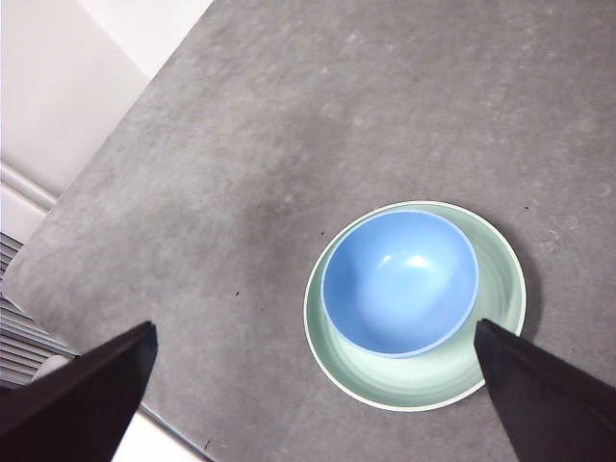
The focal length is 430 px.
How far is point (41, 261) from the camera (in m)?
0.723
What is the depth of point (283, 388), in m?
0.427
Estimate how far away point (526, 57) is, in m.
0.508
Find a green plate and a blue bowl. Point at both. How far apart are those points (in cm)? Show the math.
Green plate: at (435, 379), depth ≈ 36.7 cm
Blue bowl: at (400, 281), depth ≈ 42.8 cm
Difference across the image ≈ 7.7 cm
Depth difference = 42.8 − 36.7 = 6.1 cm
Total distance = √(difference across the image² + depth difference²) = √(7.7² + 6.1²) = 9.8 cm
